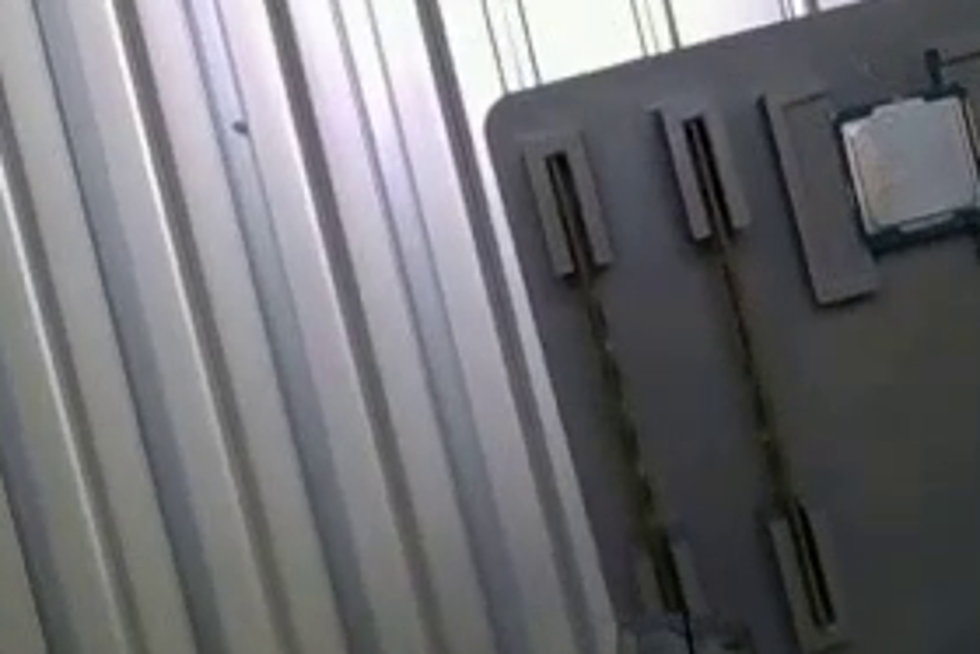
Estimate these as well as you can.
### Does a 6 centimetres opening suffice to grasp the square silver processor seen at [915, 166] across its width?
Yes

